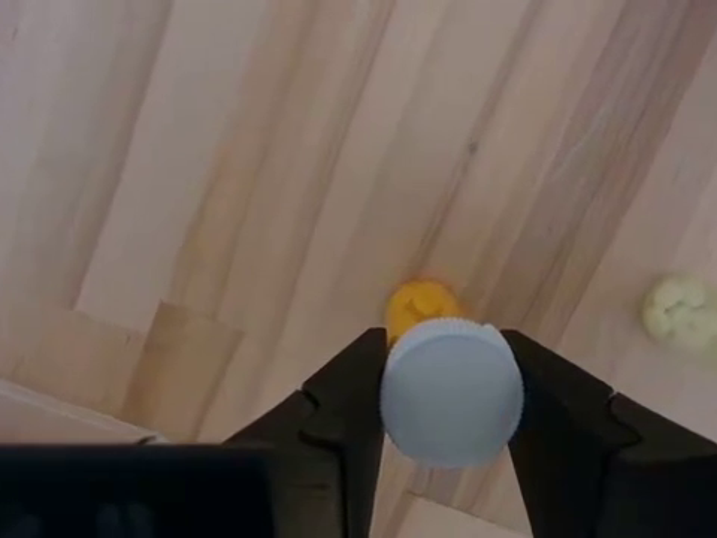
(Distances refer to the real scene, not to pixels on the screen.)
Euclidean distance the point at (375, 183) to the point at (11, 450):
0.11 m.
depth reading for the point at (587, 195):
0.14 m.
the point at (124, 275) depth estimate:
0.15 m.
camera depth of the point at (439, 48):
0.13 m.
distance camera to the point at (11, 450):
0.04 m.
straight-line distance the point at (445, 253) to the point at (439, 48):
0.06 m.
camera range to the point at (375, 183):
0.14 m.
